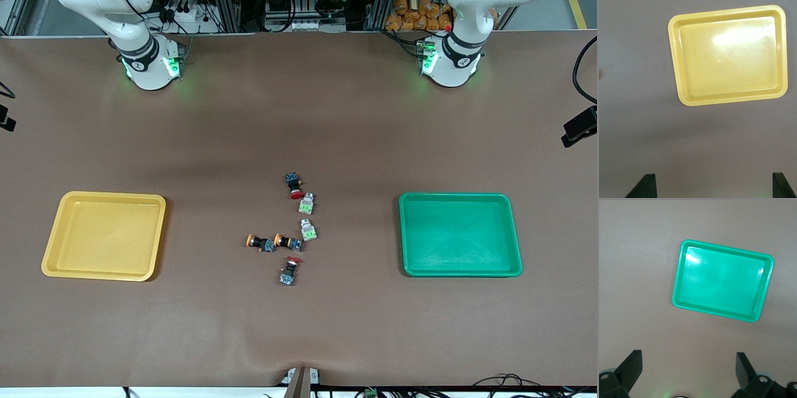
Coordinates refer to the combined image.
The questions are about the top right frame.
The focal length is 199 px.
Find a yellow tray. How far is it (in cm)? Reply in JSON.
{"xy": [729, 55], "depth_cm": 59.9}
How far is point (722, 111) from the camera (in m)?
0.64
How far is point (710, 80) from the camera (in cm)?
61.7
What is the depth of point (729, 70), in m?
0.61
